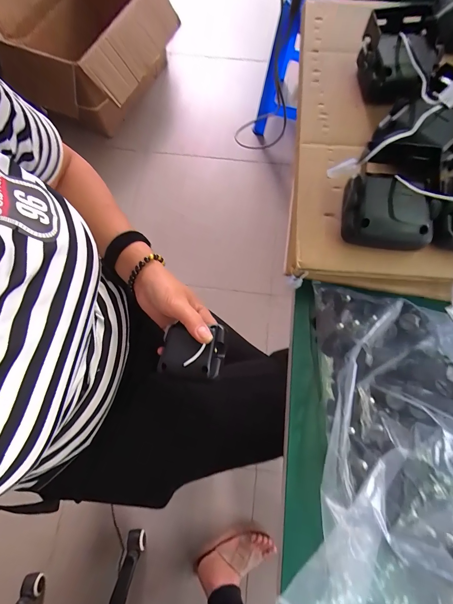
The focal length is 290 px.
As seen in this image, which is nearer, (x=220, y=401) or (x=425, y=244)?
(x=425, y=244)

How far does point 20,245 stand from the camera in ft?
0.701

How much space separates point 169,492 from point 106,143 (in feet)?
5.902

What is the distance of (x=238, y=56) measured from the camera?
140.7 cm

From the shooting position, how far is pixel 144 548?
85.5 cm

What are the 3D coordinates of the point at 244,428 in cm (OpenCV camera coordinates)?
(2.6, 18.3, 41.7)

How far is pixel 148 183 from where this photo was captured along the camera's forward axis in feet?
5.650

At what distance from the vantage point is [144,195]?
1802 millimetres

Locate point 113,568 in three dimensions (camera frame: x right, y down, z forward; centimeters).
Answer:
(-34.4, 81.5, 87.7)

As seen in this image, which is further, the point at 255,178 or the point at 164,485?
the point at 255,178

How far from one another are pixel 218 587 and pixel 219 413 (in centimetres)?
69.8

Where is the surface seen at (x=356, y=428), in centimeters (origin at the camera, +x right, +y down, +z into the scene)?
(11.6, 11.2, 25.5)

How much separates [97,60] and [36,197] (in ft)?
4.514

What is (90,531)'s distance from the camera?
94.6 cm

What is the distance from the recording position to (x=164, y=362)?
30.8 cm

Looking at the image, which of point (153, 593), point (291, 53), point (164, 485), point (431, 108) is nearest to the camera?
point (431, 108)

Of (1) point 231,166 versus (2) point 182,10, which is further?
(2) point 182,10

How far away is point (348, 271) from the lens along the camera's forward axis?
0.262 metres

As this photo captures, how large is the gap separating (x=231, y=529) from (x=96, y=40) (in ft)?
6.144

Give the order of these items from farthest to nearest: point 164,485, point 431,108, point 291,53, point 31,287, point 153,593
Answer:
point 291,53
point 153,593
point 164,485
point 431,108
point 31,287

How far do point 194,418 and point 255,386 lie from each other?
0.115 metres

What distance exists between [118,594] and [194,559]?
0.705 ft

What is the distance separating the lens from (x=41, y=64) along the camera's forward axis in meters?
1.190
